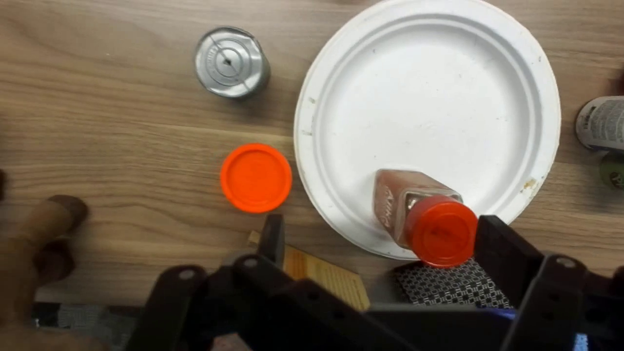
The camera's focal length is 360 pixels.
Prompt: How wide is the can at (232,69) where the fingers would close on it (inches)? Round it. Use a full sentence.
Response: The can at (232,69) is roughly 2 in across.

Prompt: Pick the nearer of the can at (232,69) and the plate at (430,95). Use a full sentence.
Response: Weighing the can at (232,69) against the plate at (430,95) for camera distance, the nearer is the can.

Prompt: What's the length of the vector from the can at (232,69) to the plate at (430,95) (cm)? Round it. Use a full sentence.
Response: Measured in 3D, the distance from the can at (232,69) to the plate at (430,95) is 17 cm.

